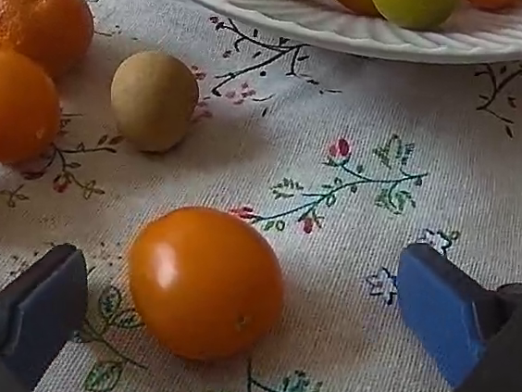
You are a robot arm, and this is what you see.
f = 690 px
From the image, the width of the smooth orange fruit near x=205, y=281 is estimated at thirty-two millimetres.
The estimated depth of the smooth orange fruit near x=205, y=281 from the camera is one hundred thirty-four millimetres.
